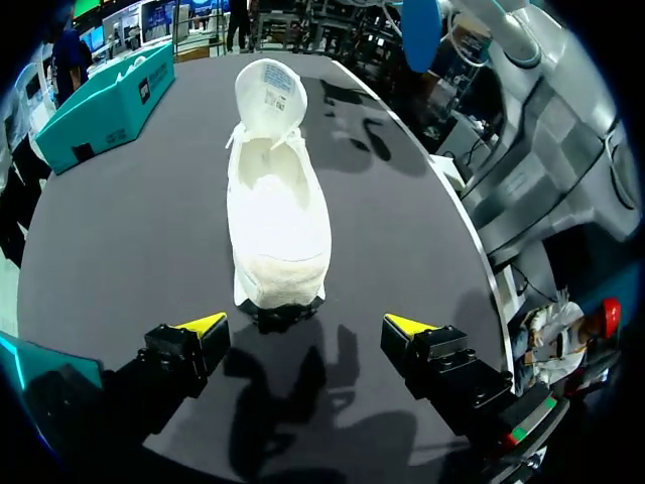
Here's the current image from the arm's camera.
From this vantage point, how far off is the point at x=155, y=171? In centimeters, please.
25.7 centimeters
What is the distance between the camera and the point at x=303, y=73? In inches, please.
20.8 inches
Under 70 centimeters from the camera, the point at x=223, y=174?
Yes
